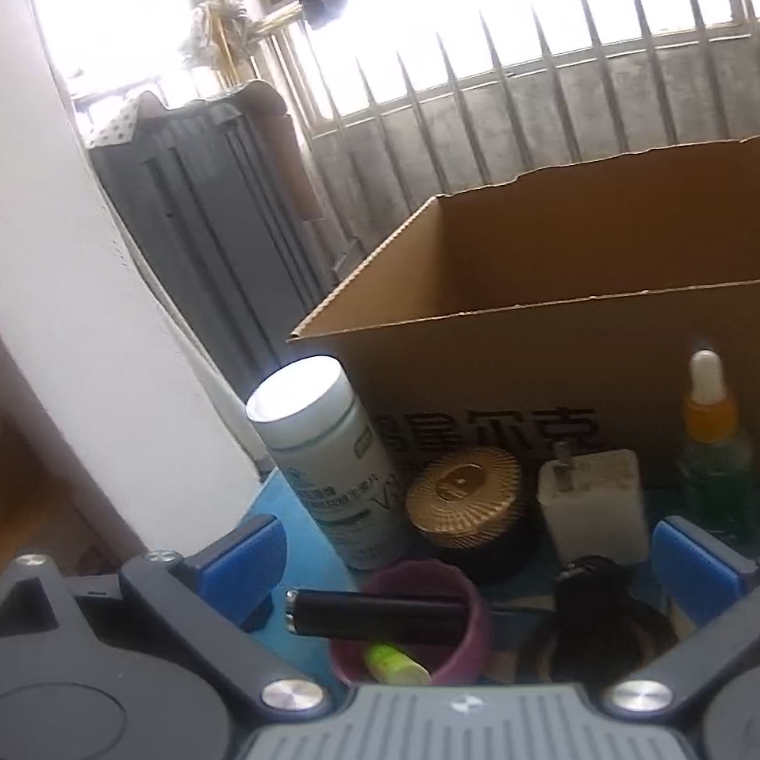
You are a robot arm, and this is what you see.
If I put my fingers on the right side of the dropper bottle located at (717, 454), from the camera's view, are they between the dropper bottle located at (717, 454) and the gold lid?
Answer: no
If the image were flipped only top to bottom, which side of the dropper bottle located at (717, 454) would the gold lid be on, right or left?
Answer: left
